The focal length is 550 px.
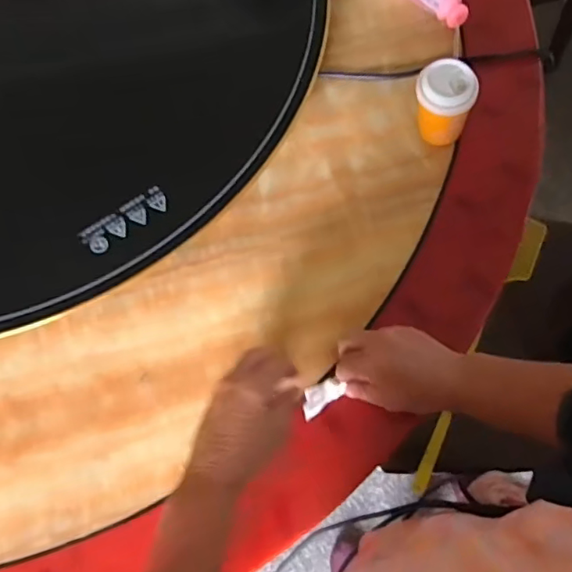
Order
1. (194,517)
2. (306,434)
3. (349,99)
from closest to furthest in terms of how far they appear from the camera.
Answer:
1. (194,517)
2. (306,434)
3. (349,99)

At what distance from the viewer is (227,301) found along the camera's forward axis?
1.809 ft

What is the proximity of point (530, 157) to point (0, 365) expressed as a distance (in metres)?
0.563

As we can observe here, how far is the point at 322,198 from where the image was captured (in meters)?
0.572

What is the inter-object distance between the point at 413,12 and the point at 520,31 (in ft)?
0.422

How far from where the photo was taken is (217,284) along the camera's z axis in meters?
0.559

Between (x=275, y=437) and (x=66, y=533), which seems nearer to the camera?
(x=275, y=437)

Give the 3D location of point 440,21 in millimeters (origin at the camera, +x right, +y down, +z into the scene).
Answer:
(181, -308, 618)

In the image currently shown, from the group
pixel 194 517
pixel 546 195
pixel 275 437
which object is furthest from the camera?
pixel 546 195

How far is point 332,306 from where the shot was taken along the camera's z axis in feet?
1.736

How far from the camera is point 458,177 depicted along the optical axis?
0.557 metres

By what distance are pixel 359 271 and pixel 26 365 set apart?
12.76 inches

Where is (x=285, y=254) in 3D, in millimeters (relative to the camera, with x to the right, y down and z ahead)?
(2, -32, 558)

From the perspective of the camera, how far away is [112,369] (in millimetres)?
544

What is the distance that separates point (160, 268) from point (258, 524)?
26.0cm

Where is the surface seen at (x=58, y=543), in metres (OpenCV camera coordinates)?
(-0.188, 0.218, 0.497)

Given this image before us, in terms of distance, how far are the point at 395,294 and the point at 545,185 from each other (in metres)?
1.030

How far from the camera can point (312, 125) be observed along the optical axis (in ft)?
1.975

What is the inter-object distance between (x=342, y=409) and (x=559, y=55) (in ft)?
4.273

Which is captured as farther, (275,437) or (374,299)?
(374,299)

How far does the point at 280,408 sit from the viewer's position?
0.432m

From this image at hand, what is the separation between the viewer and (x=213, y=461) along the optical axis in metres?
0.399
